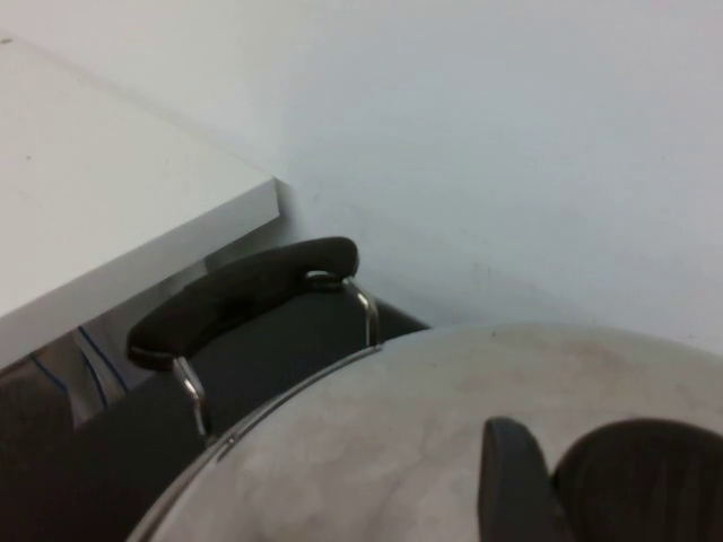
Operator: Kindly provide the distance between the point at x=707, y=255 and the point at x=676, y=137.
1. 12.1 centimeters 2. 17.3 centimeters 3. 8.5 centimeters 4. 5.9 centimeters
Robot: 4
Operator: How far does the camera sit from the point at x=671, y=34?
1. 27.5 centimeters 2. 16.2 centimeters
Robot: 1
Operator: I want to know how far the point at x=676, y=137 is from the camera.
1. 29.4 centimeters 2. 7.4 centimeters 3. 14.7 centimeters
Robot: 1
